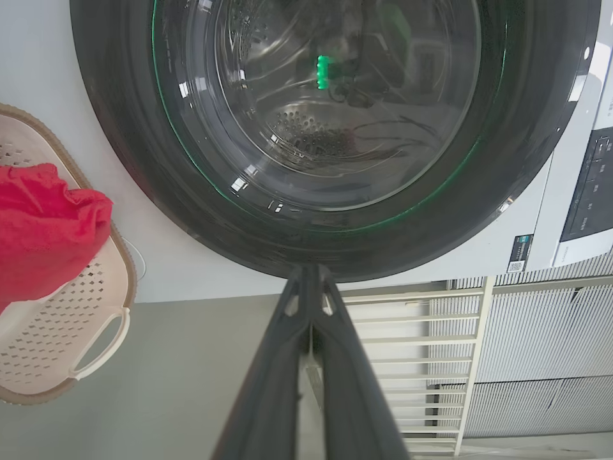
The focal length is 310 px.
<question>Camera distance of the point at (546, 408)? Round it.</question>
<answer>74 inches</answer>
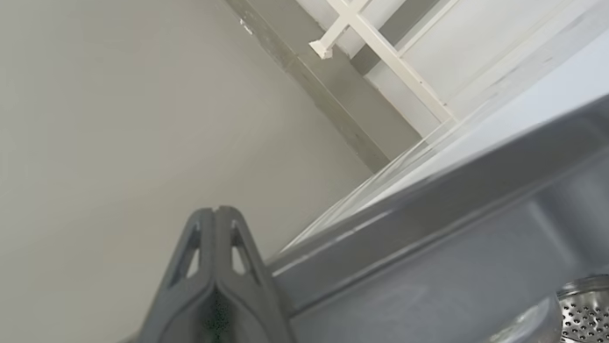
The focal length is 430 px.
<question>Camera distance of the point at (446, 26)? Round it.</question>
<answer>48 inches</answer>
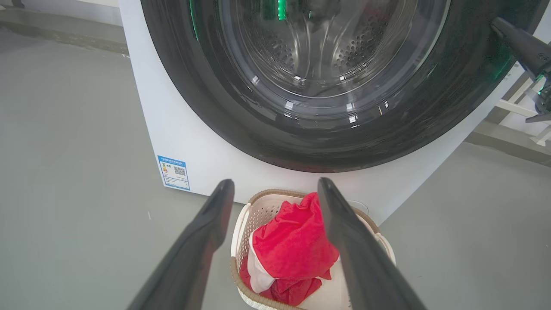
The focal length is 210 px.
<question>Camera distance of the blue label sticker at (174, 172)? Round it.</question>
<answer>21 inches</answer>
